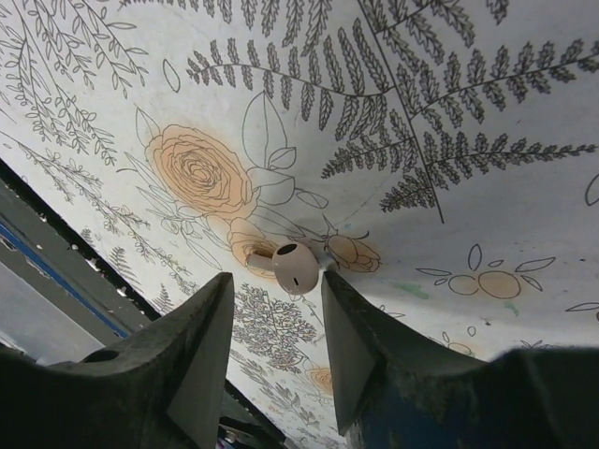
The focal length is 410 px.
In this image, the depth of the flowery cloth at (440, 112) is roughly 8.9cm.
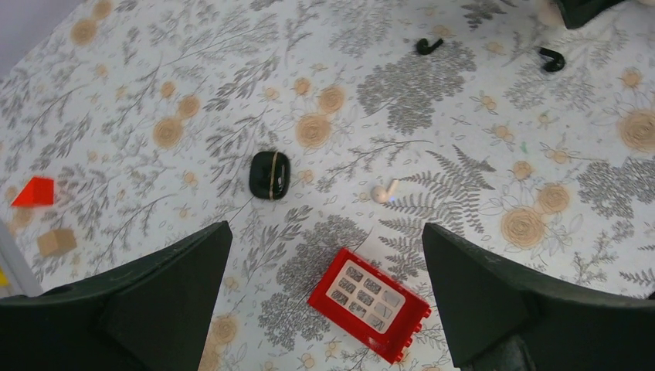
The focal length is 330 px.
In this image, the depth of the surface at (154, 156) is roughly 40.3cm.
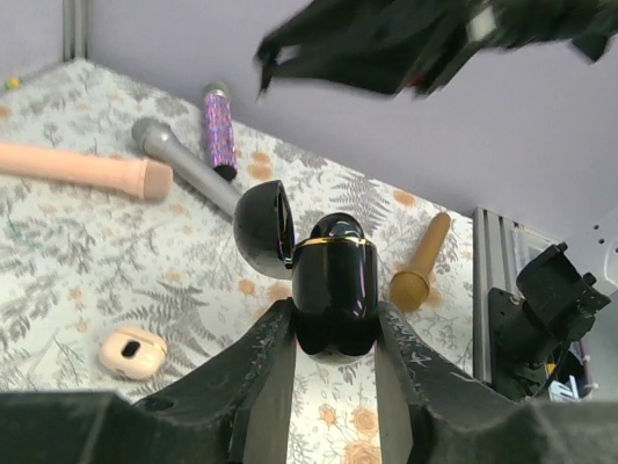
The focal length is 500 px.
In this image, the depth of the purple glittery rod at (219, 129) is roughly 74.7cm.
